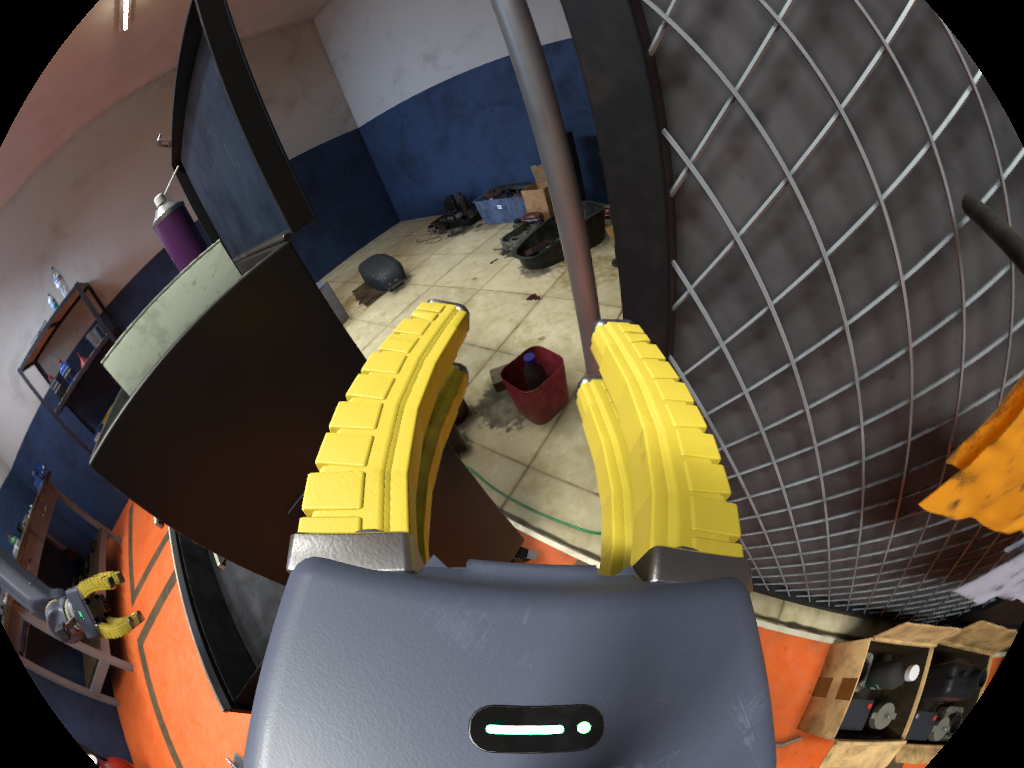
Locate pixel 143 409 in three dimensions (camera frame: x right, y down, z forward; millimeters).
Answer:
(-278, 19, 147)

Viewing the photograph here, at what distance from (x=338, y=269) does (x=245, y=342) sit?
11.313 ft

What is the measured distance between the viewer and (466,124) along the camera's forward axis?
2254 mm

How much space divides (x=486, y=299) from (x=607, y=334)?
163.0 centimetres

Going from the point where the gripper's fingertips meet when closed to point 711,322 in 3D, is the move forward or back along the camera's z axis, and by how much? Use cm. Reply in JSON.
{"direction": "forward", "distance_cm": 7.9}

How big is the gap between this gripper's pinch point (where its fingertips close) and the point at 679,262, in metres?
0.167

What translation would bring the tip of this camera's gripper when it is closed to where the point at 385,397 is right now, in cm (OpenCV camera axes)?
(-4.0, 1.4, -6.0)

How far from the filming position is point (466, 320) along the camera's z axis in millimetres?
133

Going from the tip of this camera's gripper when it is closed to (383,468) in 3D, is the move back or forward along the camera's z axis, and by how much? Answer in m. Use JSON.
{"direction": "back", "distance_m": 0.077}

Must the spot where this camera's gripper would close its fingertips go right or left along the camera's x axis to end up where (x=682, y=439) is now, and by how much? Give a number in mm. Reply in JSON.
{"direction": "right", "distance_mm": 40}

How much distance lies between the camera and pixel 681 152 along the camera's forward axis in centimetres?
14.9

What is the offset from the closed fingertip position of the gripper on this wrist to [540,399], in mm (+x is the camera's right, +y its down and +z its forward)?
(76, 55, 829)

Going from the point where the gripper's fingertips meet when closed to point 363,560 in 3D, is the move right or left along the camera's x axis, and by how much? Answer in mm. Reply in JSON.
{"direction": "left", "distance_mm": 32}

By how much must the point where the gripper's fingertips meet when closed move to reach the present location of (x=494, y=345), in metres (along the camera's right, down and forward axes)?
(-0.080, -0.150, 1.267)

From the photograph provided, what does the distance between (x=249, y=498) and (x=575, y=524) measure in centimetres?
75.5

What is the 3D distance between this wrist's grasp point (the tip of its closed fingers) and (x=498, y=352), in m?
1.236

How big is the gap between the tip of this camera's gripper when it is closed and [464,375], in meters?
0.028

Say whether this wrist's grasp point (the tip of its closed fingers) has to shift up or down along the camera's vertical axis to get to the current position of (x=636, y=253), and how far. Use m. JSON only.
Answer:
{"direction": "up", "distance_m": 0.080}

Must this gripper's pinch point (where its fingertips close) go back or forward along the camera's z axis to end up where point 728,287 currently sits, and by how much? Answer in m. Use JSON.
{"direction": "forward", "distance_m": 0.068}

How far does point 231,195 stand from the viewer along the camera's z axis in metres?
0.301
